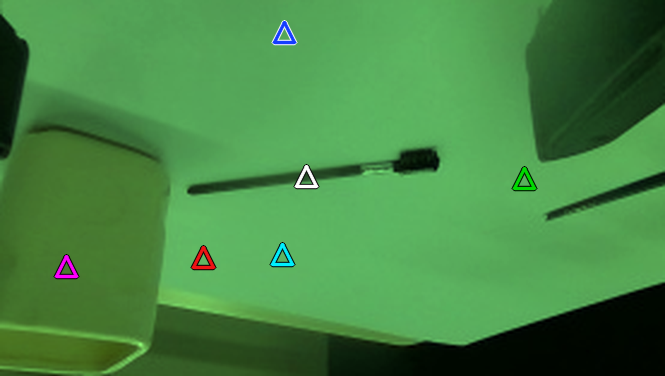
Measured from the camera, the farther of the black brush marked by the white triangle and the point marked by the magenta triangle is the black brush marked by the white triangle.
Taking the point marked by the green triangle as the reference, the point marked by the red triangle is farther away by 7.8 cm.
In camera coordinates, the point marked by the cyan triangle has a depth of 43.9 cm.
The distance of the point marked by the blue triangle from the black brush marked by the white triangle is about 11.7 cm.
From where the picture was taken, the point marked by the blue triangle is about 23.4 cm away.
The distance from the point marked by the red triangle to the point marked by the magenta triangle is 19.8 cm.
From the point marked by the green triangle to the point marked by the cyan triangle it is 20.2 cm.
